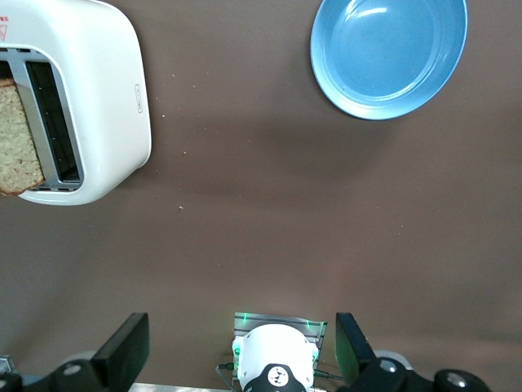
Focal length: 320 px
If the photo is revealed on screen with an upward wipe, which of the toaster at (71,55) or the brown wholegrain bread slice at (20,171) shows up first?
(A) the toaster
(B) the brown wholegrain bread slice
(B)
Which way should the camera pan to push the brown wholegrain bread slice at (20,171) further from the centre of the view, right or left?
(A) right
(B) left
(A)
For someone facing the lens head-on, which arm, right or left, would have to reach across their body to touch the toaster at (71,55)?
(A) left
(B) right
(A)
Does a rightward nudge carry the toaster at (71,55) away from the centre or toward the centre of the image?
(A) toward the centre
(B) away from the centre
(A)
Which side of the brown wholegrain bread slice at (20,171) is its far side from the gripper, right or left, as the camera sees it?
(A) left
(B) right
(A)
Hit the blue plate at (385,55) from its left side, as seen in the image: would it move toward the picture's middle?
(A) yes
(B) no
(B)
